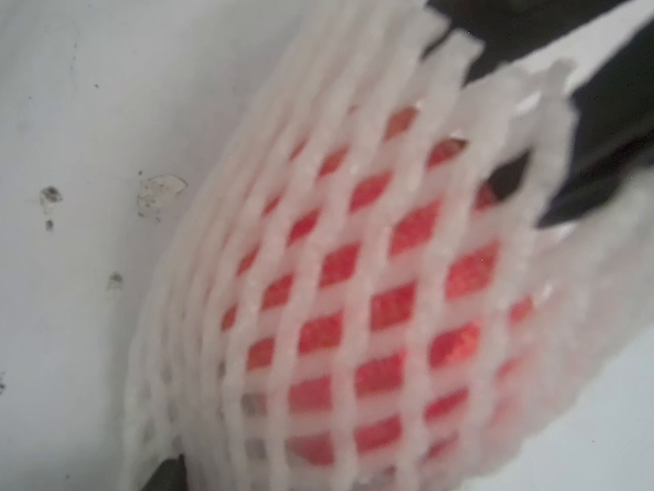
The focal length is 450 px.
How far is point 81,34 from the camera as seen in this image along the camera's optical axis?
0.104 meters

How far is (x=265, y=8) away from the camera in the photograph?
0.412 ft

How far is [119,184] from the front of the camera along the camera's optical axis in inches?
4.07

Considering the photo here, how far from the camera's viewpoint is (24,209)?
95 millimetres

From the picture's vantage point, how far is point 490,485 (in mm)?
132

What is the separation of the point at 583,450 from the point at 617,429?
1.7 centimetres

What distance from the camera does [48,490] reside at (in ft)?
0.297

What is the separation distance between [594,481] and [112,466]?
0.142m

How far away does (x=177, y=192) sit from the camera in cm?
10.9

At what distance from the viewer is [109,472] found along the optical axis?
0.313 feet

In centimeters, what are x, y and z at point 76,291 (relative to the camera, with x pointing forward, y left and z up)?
(9.7, 5.7, -1.0)

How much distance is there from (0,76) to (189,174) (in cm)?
4.7

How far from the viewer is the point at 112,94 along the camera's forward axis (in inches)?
4.15

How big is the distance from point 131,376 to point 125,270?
0.023 metres

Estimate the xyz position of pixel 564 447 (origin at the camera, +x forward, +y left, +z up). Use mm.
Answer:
(145, -72, -58)

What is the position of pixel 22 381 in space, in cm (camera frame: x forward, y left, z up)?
(9.1, 6.5, -2.7)

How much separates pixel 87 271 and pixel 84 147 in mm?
28
